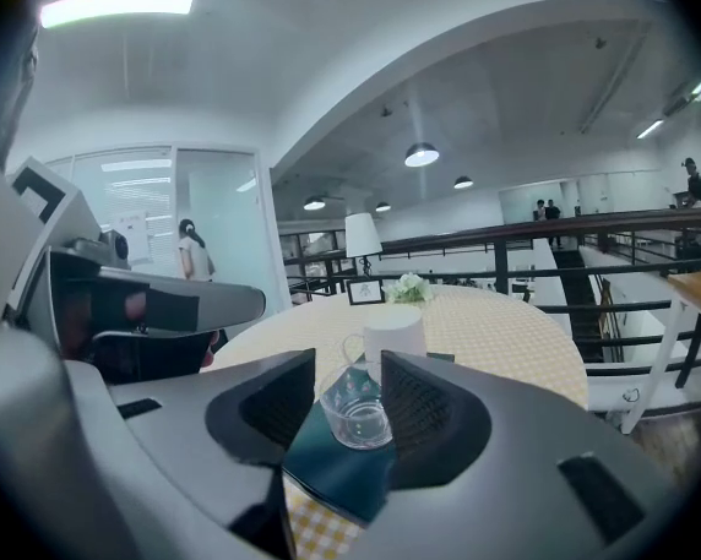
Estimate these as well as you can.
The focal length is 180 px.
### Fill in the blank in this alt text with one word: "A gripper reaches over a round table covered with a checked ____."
tablecloth

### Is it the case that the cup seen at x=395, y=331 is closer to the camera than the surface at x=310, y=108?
yes

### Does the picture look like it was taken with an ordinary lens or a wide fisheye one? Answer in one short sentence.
It looks like a wide fisheye lens, with curved lines and dark corners.

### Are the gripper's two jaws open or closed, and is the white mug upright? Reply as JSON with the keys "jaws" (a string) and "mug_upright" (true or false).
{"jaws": "open", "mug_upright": true}

